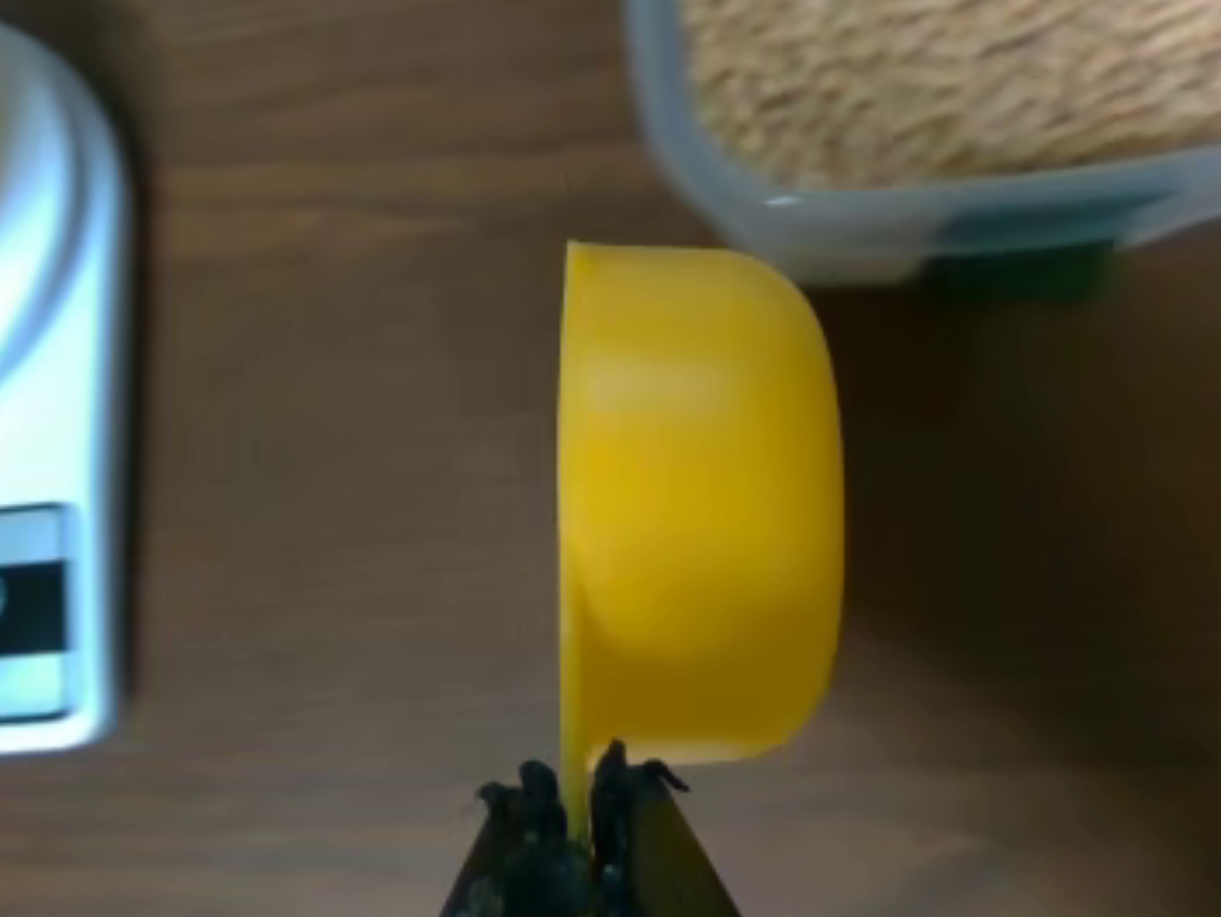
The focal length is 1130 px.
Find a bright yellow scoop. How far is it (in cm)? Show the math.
Pixel: (703, 468)
Edges: (562, 534), (842, 534)
Apparent size = 842 - 562 = 280 px
Physical size: about 2.6 cm
Depth = focal length * physical size / apparent size = 1130 * 2.6 / 280 = 10.5 cm
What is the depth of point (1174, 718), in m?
0.261
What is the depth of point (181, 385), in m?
0.319
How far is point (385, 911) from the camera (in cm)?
27.2
